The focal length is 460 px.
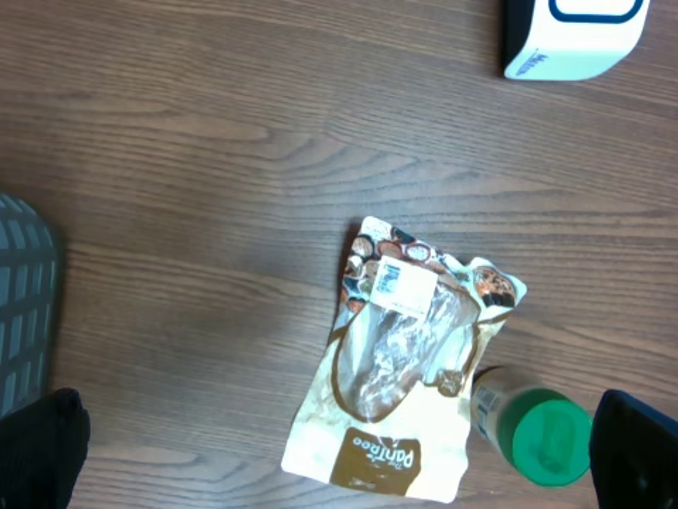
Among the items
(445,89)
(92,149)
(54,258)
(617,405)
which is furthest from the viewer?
(445,89)

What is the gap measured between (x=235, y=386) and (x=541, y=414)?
9.49 inches

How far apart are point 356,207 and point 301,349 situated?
0.431 ft

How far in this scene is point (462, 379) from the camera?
406mm

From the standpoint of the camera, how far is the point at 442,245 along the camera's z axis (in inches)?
16.00

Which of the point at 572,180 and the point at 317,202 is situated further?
the point at 572,180

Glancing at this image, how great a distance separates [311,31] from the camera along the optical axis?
1.265 feet

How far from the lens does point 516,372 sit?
0.401 metres

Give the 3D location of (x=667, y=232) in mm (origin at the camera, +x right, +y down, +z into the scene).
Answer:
(302, -20, 432)

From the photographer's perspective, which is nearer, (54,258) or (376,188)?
(54,258)

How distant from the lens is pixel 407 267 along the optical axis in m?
0.370

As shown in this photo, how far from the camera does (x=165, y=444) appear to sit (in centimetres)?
38.5

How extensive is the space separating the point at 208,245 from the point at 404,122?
0.198 m

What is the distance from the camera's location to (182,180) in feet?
1.238

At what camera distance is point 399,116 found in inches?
15.64

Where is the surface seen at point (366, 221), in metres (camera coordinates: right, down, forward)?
(0.022, -0.027, 0.376)

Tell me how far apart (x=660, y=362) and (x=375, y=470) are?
0.285 meters

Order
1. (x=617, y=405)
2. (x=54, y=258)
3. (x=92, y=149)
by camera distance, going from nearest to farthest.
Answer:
(x=617, y=405)
(x=54, y=258)
(x=92, y=149)

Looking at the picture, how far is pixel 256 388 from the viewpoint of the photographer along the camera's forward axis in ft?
1.285

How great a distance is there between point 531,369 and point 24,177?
1.531 feet

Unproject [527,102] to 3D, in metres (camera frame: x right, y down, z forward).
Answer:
(0.166, -0.134, 0.411)

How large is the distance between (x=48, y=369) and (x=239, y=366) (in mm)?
157

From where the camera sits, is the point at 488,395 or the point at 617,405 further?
the point at 488,395
